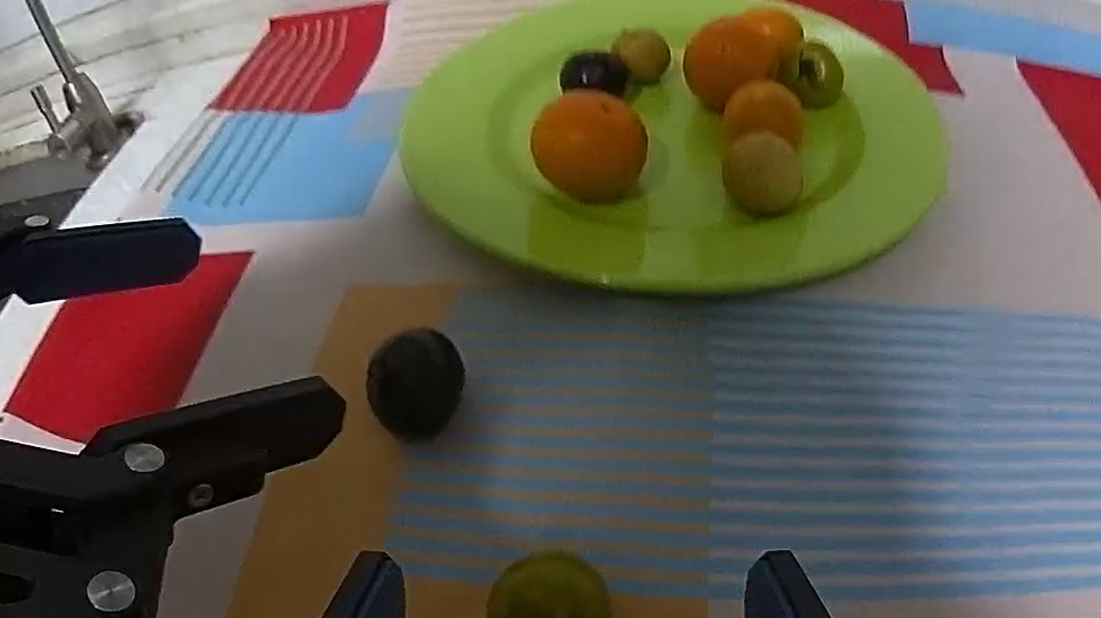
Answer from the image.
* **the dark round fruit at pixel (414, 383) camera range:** 7.2 in
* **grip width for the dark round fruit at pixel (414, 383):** 1.2 in
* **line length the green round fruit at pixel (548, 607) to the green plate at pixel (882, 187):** 7.2 in
